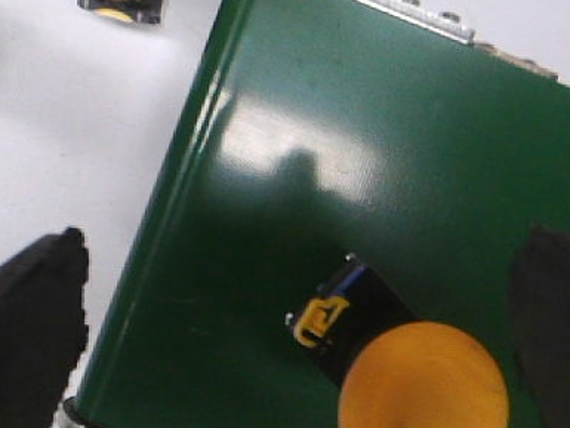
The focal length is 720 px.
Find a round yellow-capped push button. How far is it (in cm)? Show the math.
Pixel: (425, 402)
Edge pixels: (339, 410), (508, 410)
Span in pixels = 508 - 339 = 169 px
Actual span ≈ 3.9 cm
Depth = focal length · actual span / span in pixels = 720 · 3.9 / 169 = 16.6 cm
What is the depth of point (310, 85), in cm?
22.7
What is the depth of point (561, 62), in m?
0.314
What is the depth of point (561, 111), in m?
0.240
